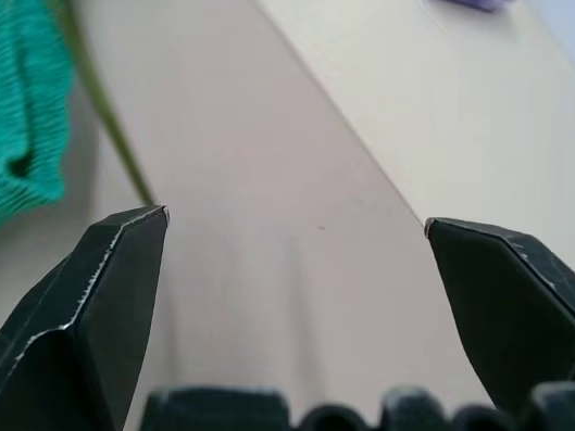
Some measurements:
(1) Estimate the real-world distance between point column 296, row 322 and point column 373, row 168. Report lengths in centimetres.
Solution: 12.9
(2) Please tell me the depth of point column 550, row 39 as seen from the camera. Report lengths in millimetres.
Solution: 530
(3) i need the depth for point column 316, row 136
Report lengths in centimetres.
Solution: 29.0
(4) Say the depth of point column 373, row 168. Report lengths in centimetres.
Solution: 30.4
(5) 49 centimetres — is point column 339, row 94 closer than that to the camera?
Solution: Yes
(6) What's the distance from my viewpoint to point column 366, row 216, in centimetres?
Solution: 28.1
